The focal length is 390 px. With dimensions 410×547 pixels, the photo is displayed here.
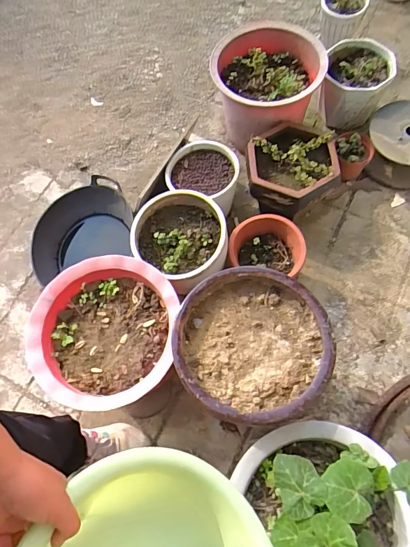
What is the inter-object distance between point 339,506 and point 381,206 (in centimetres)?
98.8

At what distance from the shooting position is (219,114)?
155.0 cm

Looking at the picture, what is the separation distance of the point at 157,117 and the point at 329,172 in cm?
78.8

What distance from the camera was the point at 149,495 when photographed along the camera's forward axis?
516mm

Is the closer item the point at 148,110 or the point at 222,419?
the point at 222,419

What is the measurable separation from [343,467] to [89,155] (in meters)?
1.323

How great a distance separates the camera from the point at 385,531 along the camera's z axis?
29.47 inches

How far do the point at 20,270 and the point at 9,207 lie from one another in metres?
0.272

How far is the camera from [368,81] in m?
1.373

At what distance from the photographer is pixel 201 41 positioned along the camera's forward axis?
182.2cm

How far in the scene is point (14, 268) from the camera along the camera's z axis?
1.302 m

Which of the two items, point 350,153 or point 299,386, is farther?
point 350,153

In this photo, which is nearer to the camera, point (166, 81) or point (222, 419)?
point (222, 419)

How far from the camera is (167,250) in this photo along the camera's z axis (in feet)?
3.522

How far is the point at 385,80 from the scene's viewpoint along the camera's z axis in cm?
133.1

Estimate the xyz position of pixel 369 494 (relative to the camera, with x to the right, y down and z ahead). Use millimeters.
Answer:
(313, 420, 740)

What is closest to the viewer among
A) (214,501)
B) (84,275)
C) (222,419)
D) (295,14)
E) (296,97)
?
(214,501)

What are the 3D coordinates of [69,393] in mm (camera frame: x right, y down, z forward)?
(-289, 257, 833)

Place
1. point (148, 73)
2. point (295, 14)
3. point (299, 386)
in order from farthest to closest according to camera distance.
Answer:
1. point (295, 14)
2. point (148, 73)
3. point (299, 386)

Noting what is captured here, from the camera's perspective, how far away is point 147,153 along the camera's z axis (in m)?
1.500

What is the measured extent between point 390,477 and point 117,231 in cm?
102.0

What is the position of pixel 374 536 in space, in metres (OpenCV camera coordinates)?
(0.317, 0.492, 0.729)

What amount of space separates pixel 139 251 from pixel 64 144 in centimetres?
73.3
